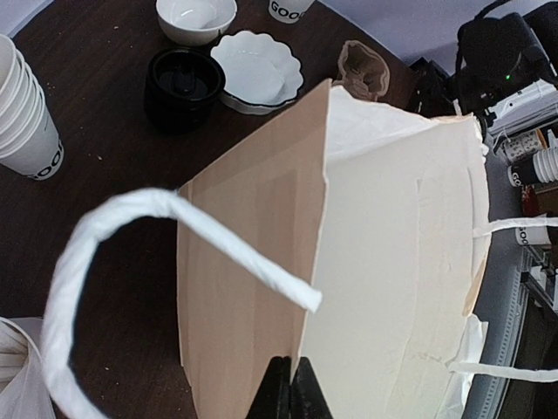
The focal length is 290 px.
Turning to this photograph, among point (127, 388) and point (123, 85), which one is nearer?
point (127, 388)

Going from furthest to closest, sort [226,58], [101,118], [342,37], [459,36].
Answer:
[342,37] → [226,58] → [101,118] → [459,36]

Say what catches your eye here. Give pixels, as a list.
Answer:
- takeout coffee cup (289, 7)

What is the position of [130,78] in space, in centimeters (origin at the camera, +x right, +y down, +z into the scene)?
(-21.6, -19.3, 33.5)

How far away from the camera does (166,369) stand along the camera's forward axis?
0.292 meters

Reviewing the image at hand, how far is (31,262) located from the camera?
0.827ft

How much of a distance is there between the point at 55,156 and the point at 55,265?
0.125 meters

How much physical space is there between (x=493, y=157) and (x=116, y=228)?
0.846 m

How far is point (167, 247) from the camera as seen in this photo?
0.322 metres

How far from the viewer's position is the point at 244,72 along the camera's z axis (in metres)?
0.391

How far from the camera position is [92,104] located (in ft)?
1.016

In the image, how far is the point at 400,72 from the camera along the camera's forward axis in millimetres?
551

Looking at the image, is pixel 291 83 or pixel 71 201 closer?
pixel 71 201

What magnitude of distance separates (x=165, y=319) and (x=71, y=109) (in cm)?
29.7

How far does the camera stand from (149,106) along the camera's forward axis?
0.967ft

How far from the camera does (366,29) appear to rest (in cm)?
57.2

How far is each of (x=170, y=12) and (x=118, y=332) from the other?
432mm

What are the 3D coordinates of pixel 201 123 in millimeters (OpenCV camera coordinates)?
(-105, -117, 342)
